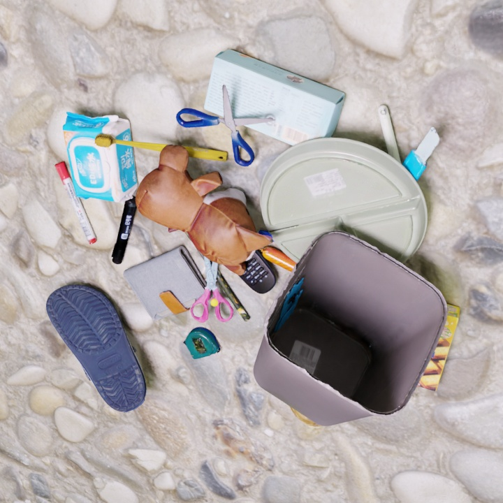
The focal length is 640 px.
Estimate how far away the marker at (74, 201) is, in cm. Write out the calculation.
Opposite edges: (59, 161), (94, 243)
True span parallel to the image plane ≈ 14.8 cm
Span in the image = √((94 - 59)² + (243 - 161)²) = 89 px
Distance = focal length · true span / span in the image = 640 · 14.8 / 89 = 106.4 cm
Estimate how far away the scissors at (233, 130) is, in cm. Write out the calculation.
Opposite edges: (180, 109), (255, 158)
True span parallel to the image plane ≈ 11.8 cm
Span in the image = √((255 - 180)² + (158 - 109)²) = 90 px
Distance = focal length · true span / span in the image = 640 · 11.8 / 90 = 83.9 cm
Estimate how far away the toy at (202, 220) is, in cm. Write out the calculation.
Opposite edges: (150, 171), (264, 246)
True span parallel to the image plane ≈ 19.5 cm
Span in the image = √((264 - 150)² + (246 - 171)²) = 136 px
Distance = focal length · true span / span in the image = 640 · 19.5 / 136 = 91.8 cm
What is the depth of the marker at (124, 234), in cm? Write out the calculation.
Opposite edges: (133, 197), (115, 264)
True span parallel to the image plane ≈ 11.4 cm
Span in the image = √((133 - 115)² + (264 - 197)²) = 69 px
Distance = focal length · true span / span in the image = 640 · 11.4 / 69 = 105.7 cm
